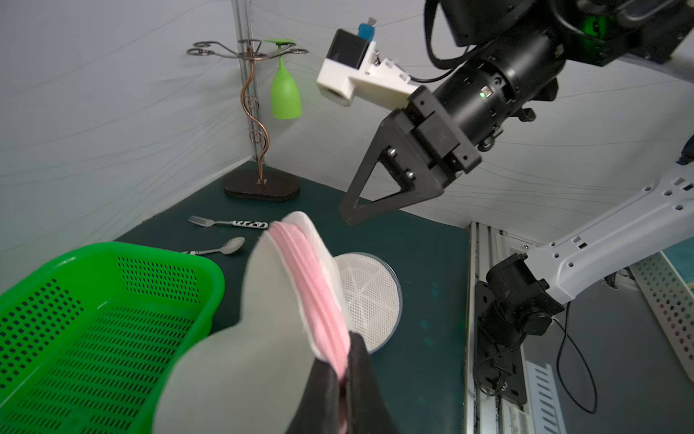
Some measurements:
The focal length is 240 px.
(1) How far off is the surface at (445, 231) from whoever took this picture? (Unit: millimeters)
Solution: 638
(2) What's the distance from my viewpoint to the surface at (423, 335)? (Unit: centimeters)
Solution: 42.1
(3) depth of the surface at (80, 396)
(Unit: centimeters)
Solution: 31.2
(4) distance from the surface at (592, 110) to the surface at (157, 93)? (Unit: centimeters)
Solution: 90.0
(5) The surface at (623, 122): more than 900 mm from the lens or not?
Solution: No
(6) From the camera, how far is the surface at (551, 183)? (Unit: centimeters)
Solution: 55.5
